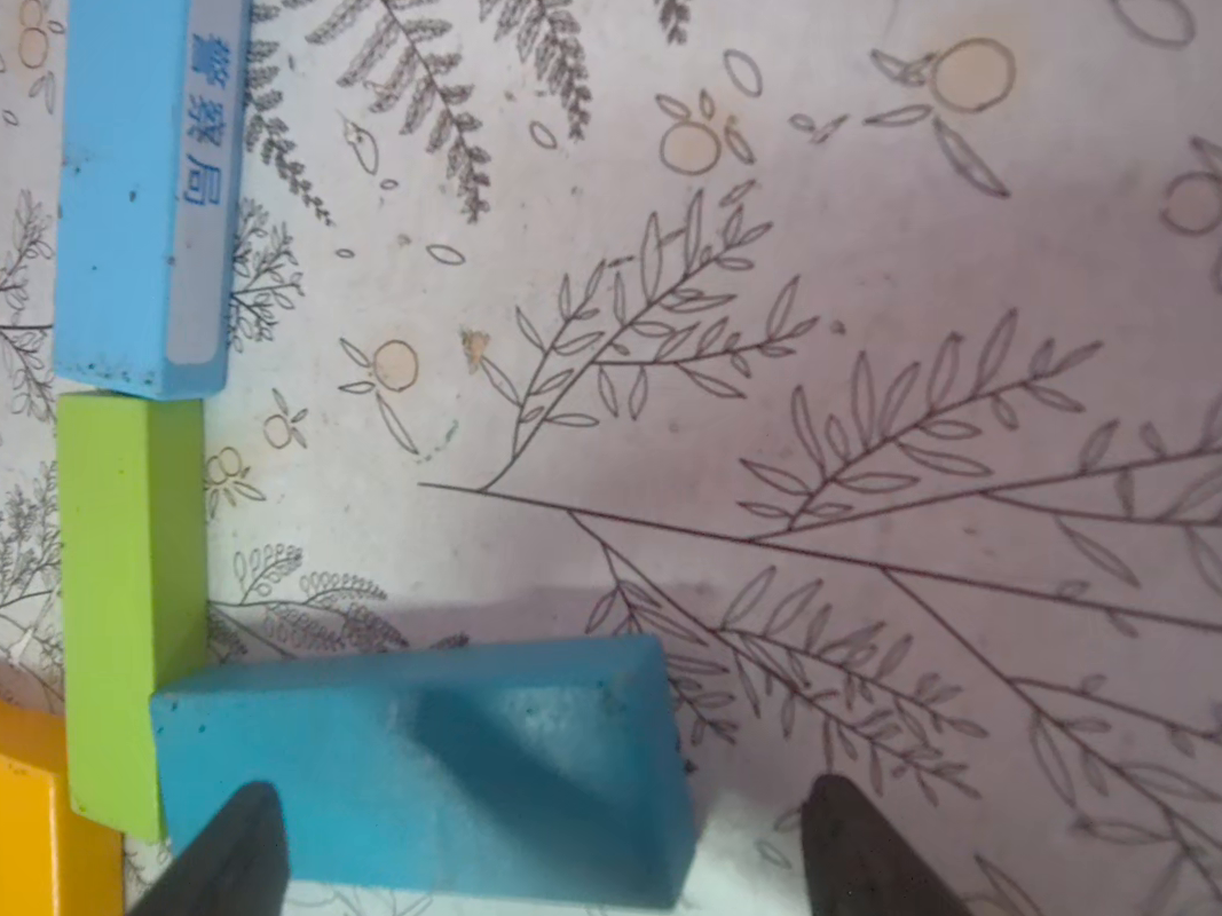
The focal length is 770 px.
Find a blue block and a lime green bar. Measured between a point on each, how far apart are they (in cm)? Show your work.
Blue block: at (465, 771), depth: about 10.9 cm
Lime green bar: at (129, 447), depth: about 13.5 cm
Gap across the image: about 7.3 cm
Depth gap = 13.5 - 10.9 = 2.6 cm
Distance = sqrt(gap across the image^2 + depth gap^2) = sqrt(7.3^2 + 2.6^2) = 7.7 cm
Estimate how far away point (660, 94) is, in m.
0.107
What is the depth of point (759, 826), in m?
0.107
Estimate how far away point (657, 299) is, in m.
0.109
